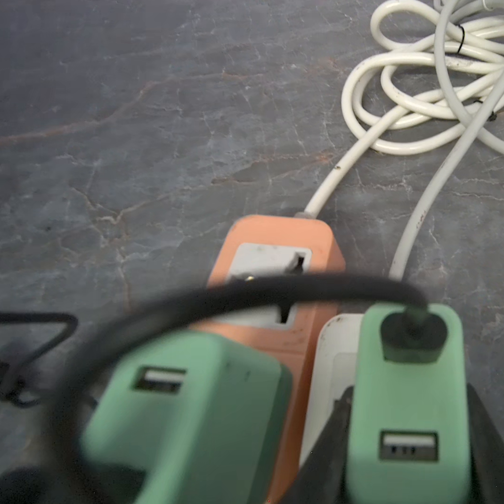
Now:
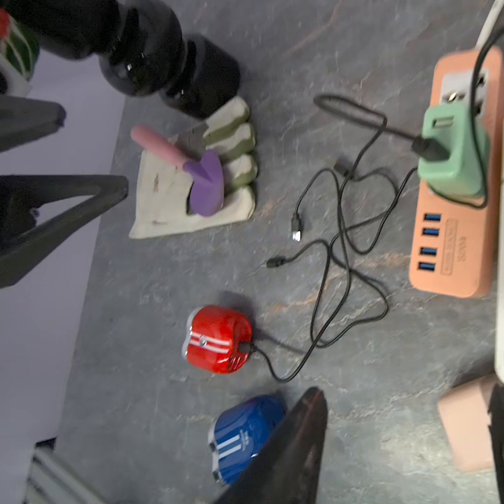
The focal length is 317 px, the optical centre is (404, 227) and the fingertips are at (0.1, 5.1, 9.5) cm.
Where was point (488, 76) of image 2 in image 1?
[310, 260]
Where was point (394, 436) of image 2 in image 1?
out of view
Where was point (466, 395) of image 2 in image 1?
out of view
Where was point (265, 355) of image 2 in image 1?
out of view
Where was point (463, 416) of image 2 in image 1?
out of view
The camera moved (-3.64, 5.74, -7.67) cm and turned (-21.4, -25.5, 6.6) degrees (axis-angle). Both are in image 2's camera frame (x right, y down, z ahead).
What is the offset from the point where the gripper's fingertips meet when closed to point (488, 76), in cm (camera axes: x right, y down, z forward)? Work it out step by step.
Match in image 1: (310, 260)
Lens distortion: small, but non-square pixels can throw off triangulation
Depth by eye ≈ 21.4 cm
Right of the camera ≈ 5.6 cm
Down from the camera ≈ -9.5 cm
Offset = (right, down, depth) - fingertips = (5.6, -9.5, 21.4) - (0.1, 5.1, 9.5) = (5.5, -14.6, 11.9) cm
Between the fingers? no
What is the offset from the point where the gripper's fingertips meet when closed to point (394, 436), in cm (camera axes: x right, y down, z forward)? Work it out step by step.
Match in image 1: out of view, so can't triangulate
Depth by eye ≈ 23.6 cm
Right of the camera ≈ -0.8 cm
Down from the camera ≈ 14.6 cm
Offset = (right, down, depth) - fingertips = (-0.8, 14.6, 23.6) - (0.1, 5.1, 9.5) = (-0.9, 9.5, 14.1) cm
Between the fingers? no
